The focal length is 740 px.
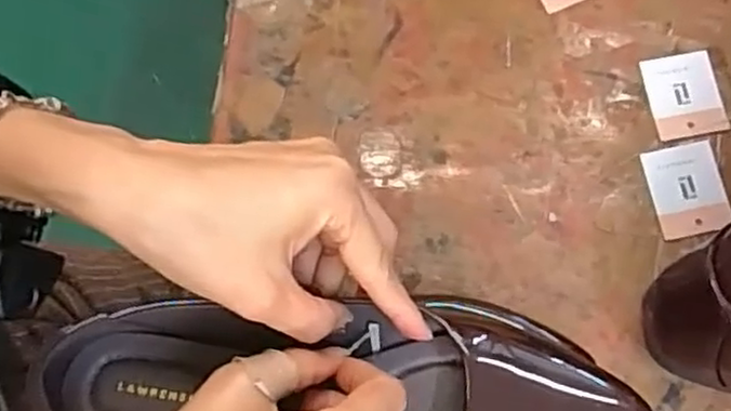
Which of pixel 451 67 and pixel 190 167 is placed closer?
pixel 190 167

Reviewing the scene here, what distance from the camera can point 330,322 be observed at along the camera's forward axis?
30.7 cm

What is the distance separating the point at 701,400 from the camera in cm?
35.1

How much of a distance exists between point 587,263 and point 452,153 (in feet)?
0.311

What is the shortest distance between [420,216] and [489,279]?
0.165 ft

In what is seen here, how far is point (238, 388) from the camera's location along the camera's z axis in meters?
0.280

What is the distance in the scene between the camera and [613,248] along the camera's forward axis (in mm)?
380

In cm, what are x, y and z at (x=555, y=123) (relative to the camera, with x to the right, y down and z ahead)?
(10.6, -4.5, 40.4)

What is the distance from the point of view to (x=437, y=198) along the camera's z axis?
39.9cm

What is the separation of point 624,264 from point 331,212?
17.7 cm

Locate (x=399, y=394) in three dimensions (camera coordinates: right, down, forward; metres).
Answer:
(0.014, 0.076, 0.292)

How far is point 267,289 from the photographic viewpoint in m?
0.288

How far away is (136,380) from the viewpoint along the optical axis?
13.44 inches

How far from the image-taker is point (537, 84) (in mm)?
411

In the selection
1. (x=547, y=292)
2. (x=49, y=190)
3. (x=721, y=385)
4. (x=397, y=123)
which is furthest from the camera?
(x=397, y=123)

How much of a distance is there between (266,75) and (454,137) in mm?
110

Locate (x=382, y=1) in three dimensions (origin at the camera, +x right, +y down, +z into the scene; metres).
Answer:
(0.011, -0.117, 0.440)

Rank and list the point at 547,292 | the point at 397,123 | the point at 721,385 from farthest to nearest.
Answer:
1. the point at 397,123
2. the point at 547,292
3. the point at 721,385

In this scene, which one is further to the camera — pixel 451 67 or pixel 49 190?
pixel 451 67

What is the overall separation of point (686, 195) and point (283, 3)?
0.821ft

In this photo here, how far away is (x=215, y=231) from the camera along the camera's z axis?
279 millimetres

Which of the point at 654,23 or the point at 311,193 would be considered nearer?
the point at 311,193

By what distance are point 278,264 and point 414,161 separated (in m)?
0.141
